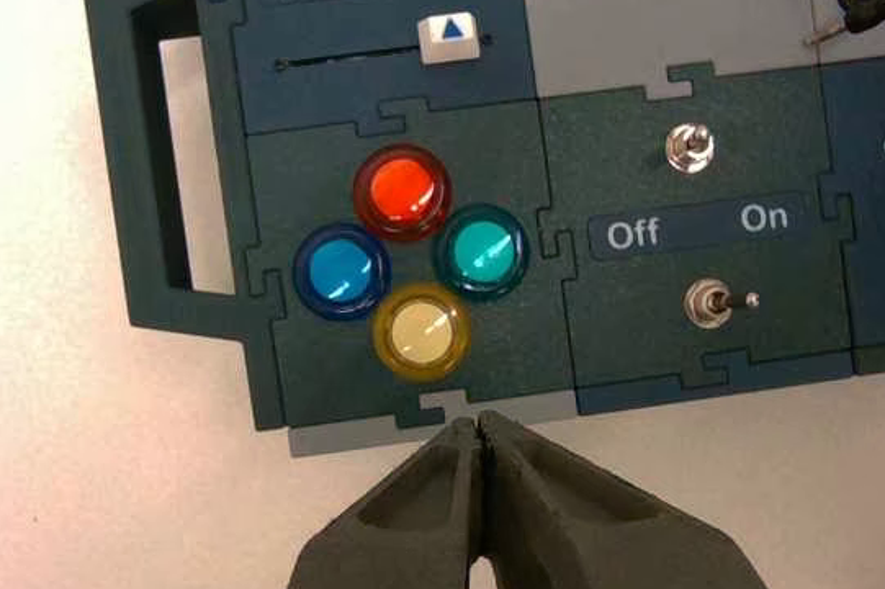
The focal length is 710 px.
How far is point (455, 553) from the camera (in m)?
0.083
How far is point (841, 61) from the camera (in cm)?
24.9
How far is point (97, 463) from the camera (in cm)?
33.0
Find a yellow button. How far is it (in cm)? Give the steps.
Position in the image: (419, 318)
Opposite edges: (421, 283), (421, 380)
Size in the image = 380 - 283 = 97 px
Actual size ≈ 3.3 cm
Depth = focal length * actual size / size in the image = 710 * 3.3 / 97 = 24.2 cm
